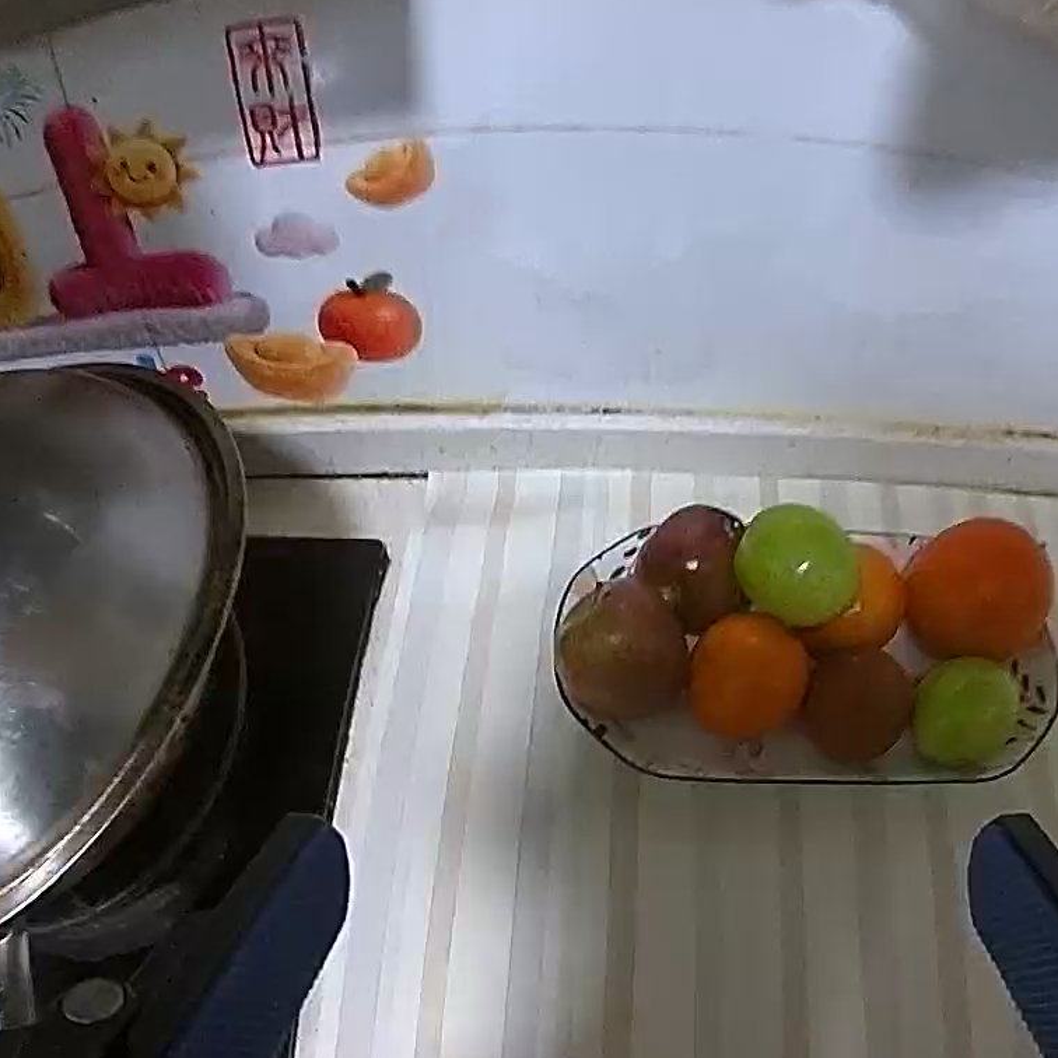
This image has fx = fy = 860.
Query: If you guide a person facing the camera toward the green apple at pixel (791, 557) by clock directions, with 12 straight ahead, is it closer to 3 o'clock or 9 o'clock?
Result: 9 o'clock
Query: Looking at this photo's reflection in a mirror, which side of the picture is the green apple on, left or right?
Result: left
